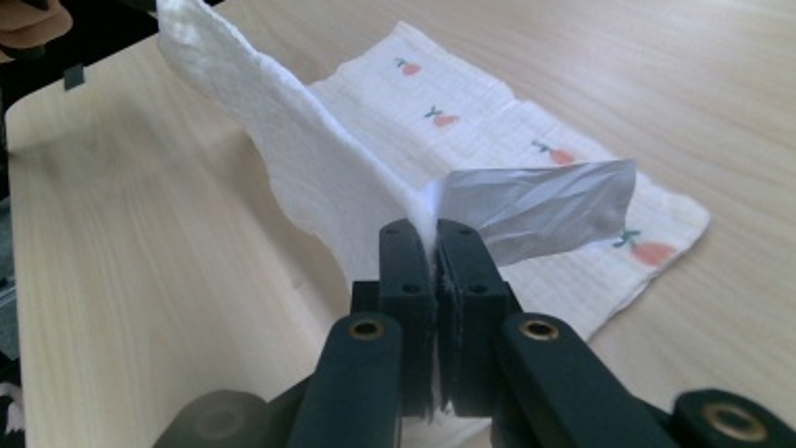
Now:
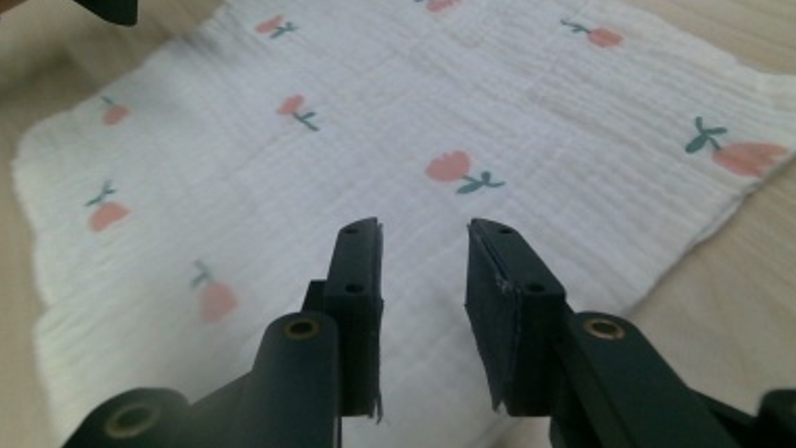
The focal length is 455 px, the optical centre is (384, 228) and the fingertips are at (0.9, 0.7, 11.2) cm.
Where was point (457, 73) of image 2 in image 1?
[455, 177]
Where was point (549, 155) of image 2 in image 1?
[519, 244]
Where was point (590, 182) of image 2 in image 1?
[548, 266]
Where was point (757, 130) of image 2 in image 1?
[659, 234]
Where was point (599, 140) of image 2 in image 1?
[554, 235]
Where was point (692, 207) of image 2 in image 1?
[614, 286]
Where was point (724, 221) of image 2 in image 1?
[635, 297]
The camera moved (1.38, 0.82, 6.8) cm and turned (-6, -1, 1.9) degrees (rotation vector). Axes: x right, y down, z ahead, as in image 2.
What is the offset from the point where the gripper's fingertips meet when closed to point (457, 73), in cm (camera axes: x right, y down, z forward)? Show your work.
In image 1: (455, 177)
Lens distortion: small
Corrected for the turn = (455, 177) rotated by (6, 1, -1.9) degrees = (462, 125)
Disparity in y = 125 - 73 = 52 px
Pixels from centre = 125 - 228 = -103 px
Depth = (focal length * move down - pixels from centre * move ahead) / disparity = (455 * 0.82 - (-103) * 6.8) / 52 = (373.1 - (-700.4)) / 52 = 1073.5 / 52 = 20.6 cm
Right of the camera = (x - centre x) * depth / focal length = (457 - 384) * 20.6 / 455 = 3.3 cm
Down from the camera = (y - centre y) * depth / focal length = (73 - 228) * 20.6 / 455 = -7.0 cm
From the fingertips = (right, down, depth) - fingertips = (3.3, -7.0, 20.6) - (0.9, 0.7, 11.2) = (2.4, -7.7, 9.4) cm
Between the fingers? no
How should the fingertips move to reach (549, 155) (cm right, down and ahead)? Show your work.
In image 1: (519, 244)
Lens distortion: small
Corrected for the turn = (519, 244) rotated by (6, 1, -1.9) degrees = (528, 192)
Disparity in y = 192 - 155 = 37 px
Pixels from centre = 192 - 228 = -36 px
Depth = (focal length * move down - pixels from centre * move ahead) / disparity = (455 * 0.82 - (-36) * 6.8) / 37 = (373.1 - (-244.8)) / 37 = 617.9 / 37 = 16.7 cm
Right of the camera = (x - centre x) * depth / focal length = (549 - 384) * 16.7 / 455 = 6.1 cm
Down from the camera = (y - centre y) * depth / focal length = (155 - 228) * 16.7 / 455 = -2.7 cm
From the fingertips = (right, down, depth) - fingertips = (6.1, -2.7, 16.7) - (0.9, 0.7, 11.2) = (5.2, -3.4, 5.5) cm
Between the fingers? no
